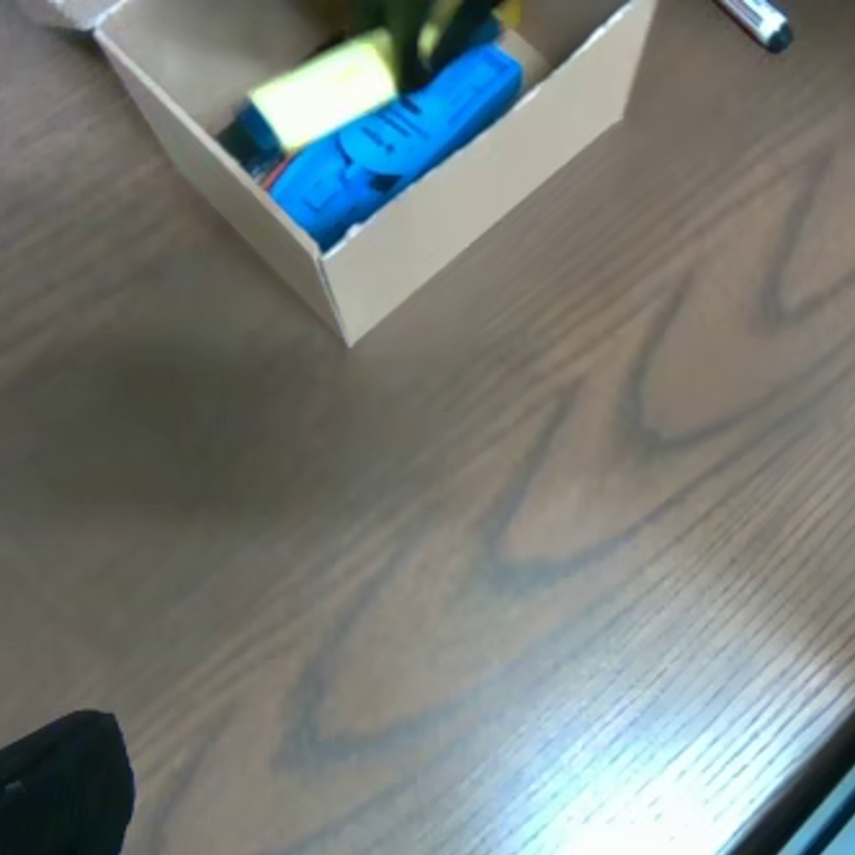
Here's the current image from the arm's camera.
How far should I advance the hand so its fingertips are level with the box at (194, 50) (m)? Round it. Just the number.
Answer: 0.35
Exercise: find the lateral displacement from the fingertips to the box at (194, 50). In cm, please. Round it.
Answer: left 14
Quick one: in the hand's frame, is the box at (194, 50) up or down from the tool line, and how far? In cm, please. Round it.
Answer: up 8
